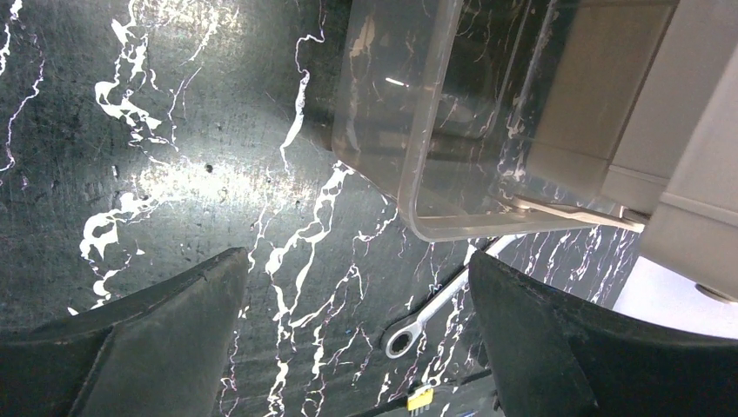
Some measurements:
Not the pixel distance, the real one: how far is point <44, 287> from point <314, 279>? I need it in millimeters.
About 163 mm, straight-line.
What is the distance between the camera and point <430, 100>? I need it in millimeters.
Roughly 152 mm.
Camera-to-point <231, 107> range? I need it in millimeters.
I'd say 212 mm.
